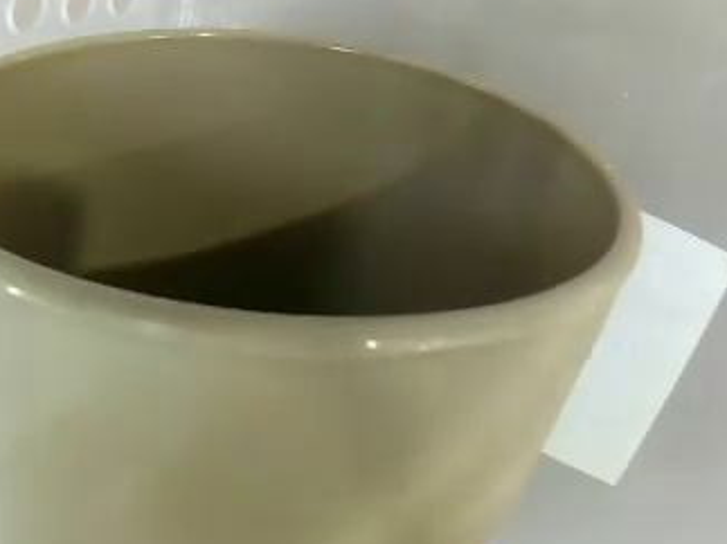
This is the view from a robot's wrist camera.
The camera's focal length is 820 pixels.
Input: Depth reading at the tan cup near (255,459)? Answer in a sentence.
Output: In this image, the depth of the tan cup near (255,459) is roughly 2.4 inches.
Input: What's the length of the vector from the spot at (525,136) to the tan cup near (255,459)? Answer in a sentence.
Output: distance from the spot at (525,136) to the tan cup near (255,459) is roughly 2.2 inches
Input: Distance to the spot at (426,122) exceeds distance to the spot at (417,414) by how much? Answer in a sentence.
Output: Compared with the spot at (417,414), the spot at (426,122) is farther from the lens by 1.7 inches.
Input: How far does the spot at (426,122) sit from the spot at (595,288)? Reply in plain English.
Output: Straight-line distance, the spot at (595,288) to the spot at (426,122): 1.7 inches.
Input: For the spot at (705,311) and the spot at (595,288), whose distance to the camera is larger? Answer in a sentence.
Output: Between the spot at (705,311) and the spot at (595,288), the one lying at greater depth is the spot at (705,311).
